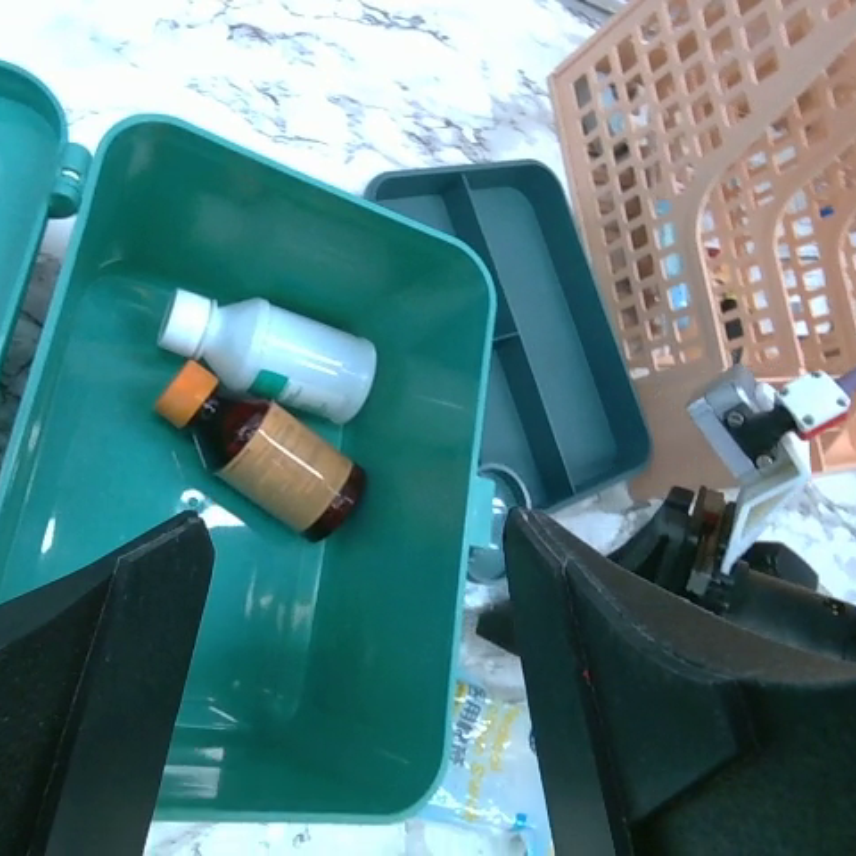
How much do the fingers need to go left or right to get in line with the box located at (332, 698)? 18 millimetres left.
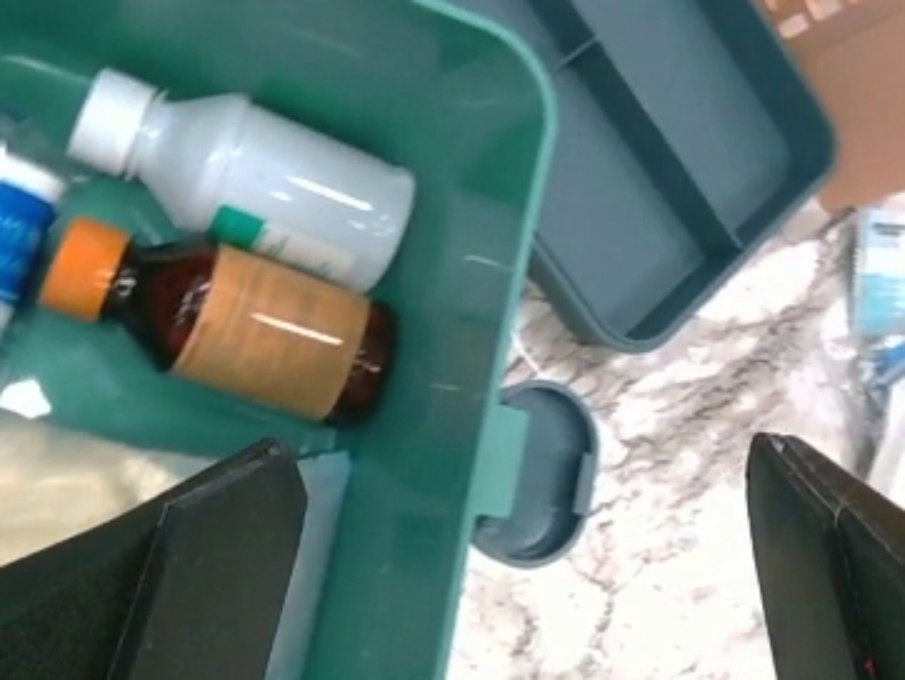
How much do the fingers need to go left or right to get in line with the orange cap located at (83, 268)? 129 millimetres left.
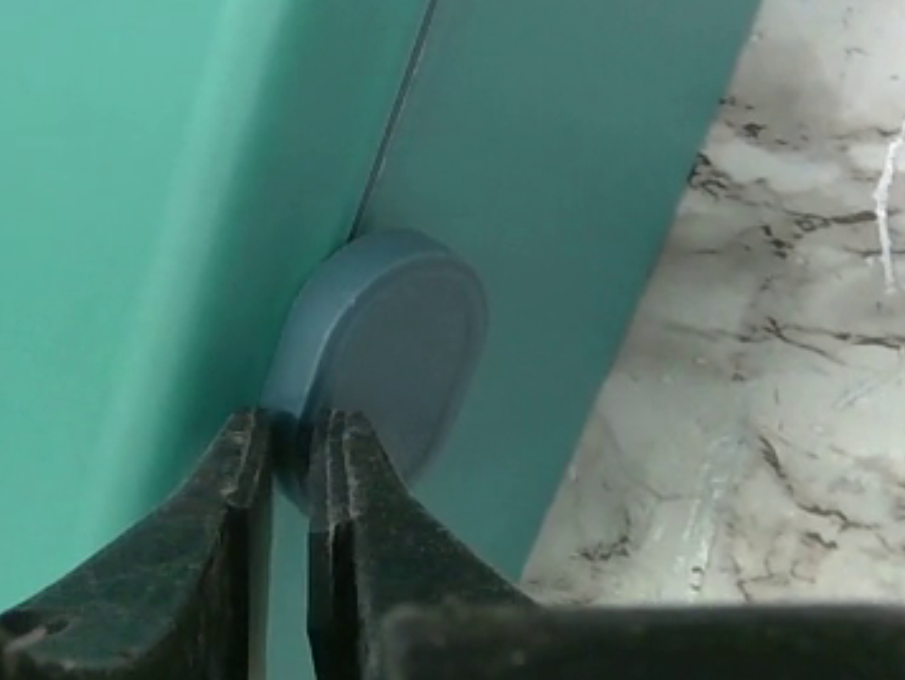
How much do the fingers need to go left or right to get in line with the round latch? 13 millimetres right.
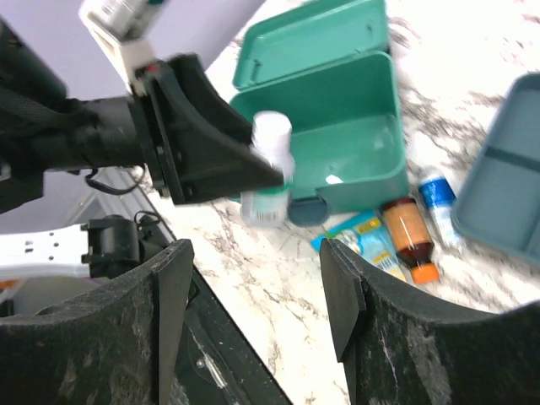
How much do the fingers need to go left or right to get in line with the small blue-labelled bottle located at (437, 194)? 203 millimetres right.
